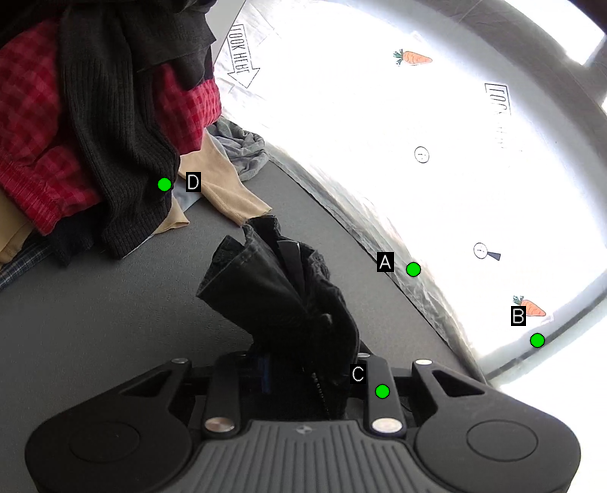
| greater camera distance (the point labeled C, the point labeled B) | The point labeled B. |
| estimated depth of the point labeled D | 9.2 inches. |
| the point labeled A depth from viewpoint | 19.4 inches. |
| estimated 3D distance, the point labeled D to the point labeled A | 16.7 inches. |
